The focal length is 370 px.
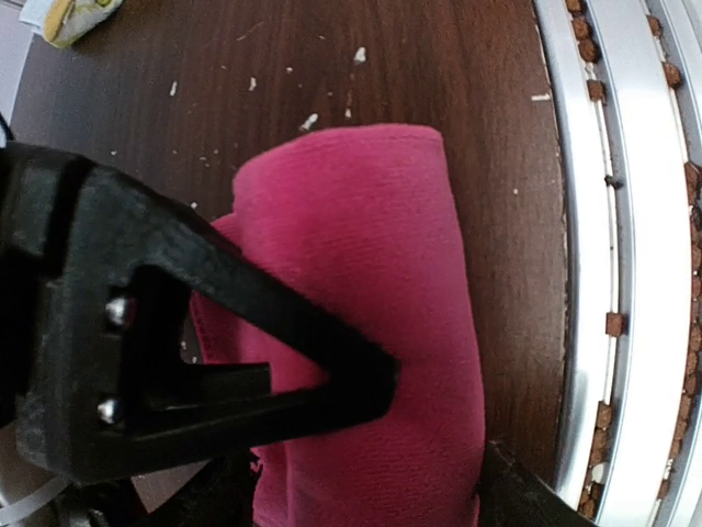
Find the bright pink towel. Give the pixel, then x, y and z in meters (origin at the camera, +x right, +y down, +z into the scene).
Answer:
[373, 253], at (0.003, -0.005, 0.089)

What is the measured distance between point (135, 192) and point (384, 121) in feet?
0.298

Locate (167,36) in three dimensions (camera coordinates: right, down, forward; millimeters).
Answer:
(-122, -150, 178)

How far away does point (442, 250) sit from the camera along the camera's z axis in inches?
3.70

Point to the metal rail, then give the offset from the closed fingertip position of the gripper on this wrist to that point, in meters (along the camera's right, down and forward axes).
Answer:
(598, 276), offset (0.071, -0.053, 0.003)

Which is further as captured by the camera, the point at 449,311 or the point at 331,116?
the point at 331,116

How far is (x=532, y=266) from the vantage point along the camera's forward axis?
10.4 centimetres

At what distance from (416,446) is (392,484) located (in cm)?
1.3

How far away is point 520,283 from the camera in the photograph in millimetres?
106

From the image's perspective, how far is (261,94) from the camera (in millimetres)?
145

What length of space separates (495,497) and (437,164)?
8.9cm

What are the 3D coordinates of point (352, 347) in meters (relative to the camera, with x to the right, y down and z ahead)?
(-0.002, 0.016, 0.082)

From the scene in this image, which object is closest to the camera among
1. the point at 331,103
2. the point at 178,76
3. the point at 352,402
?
the point at 352,402

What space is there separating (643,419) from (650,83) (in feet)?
0.356

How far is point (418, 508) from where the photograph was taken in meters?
0.088

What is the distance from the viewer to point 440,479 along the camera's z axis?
0.089 metres

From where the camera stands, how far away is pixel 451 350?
9.4cm

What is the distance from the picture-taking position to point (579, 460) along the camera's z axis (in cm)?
9.7

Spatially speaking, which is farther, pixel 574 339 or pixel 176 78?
pixel 176 78
